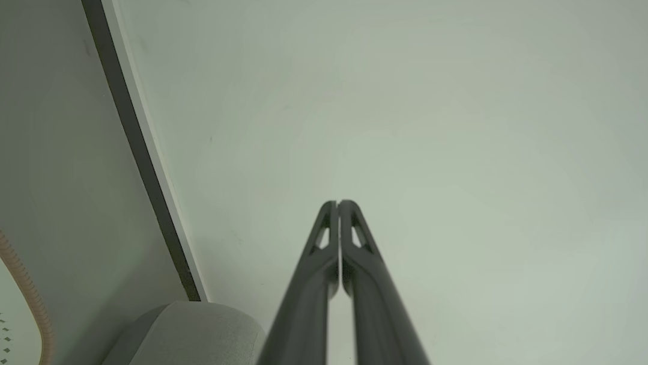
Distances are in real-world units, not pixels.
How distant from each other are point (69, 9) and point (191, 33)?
218mm

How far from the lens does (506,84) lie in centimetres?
58.1

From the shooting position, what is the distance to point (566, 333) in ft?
3.170

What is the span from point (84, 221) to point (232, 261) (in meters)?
0.394

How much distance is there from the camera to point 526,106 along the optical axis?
0.599m

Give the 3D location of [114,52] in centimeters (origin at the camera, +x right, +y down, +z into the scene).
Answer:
(-42.0, -26.2, 58.6)

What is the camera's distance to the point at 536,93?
22.97 inches

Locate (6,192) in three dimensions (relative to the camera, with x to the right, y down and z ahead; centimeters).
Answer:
(-48.2, 1.4, 43.3)

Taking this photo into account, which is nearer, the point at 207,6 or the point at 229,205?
the point at 207,6

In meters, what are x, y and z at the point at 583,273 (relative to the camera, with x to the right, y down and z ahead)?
(0.771, 0.272, 0.818)

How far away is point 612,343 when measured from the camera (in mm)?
984

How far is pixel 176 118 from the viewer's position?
66.1 cm

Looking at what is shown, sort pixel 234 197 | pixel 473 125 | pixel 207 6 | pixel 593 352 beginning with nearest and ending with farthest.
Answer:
pixel 207 6, pixel 473 125, pixel 234 197, pixel 593 352

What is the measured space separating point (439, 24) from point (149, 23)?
55.2 centimetres

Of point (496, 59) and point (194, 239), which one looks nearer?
point (496, 59)

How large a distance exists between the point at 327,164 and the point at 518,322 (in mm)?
864

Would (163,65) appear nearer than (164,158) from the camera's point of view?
Yes

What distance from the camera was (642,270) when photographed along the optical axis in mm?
798

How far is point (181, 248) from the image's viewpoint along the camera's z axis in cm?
84.8

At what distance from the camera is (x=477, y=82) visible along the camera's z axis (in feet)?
1.918

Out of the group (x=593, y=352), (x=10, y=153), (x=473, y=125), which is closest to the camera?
(x=10, y=153)

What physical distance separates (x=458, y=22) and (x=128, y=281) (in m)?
0.913

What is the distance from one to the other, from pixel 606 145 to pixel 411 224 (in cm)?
47.4
